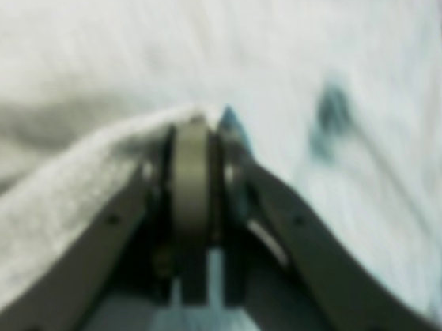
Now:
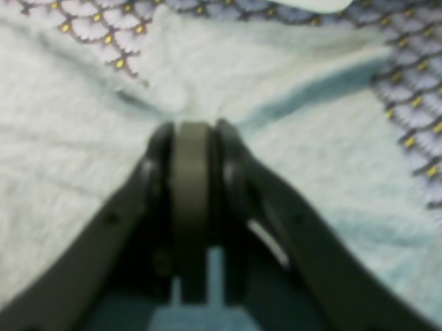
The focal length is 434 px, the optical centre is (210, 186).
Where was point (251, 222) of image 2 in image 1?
on the gripper
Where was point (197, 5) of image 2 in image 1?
out of view
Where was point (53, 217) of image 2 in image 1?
out of view
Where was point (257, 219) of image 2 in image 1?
on the gripper
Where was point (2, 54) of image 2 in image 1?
out of view
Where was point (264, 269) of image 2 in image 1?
on the gripper
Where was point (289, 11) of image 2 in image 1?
out of view
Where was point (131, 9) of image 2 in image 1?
out of view
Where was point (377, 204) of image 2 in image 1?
out of view
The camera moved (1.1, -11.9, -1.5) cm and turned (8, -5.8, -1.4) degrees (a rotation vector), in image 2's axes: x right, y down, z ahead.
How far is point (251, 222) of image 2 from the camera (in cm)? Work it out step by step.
Same point in image 1: it moves with the camera, so can't triangulate
Estimated depth ≈ 8.8 cm
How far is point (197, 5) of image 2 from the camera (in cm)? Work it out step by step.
Same point in image 1: out of view, so can't triangulate
Estimated depth ≈ 36.8 cm
